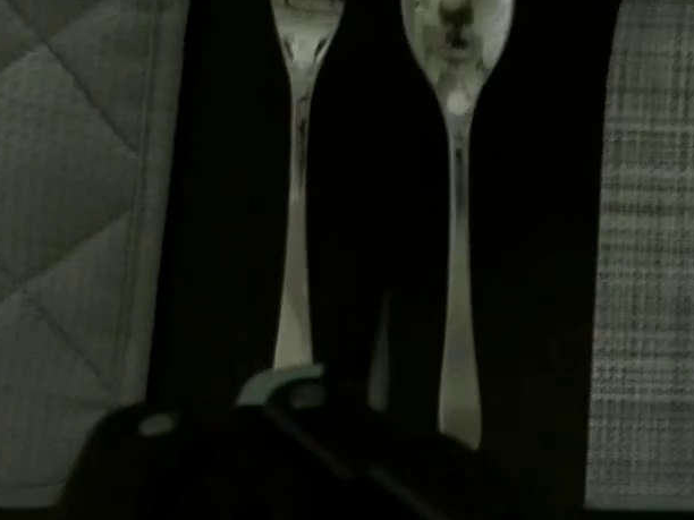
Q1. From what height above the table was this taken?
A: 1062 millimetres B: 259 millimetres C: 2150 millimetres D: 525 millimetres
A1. B: 259 millimetres

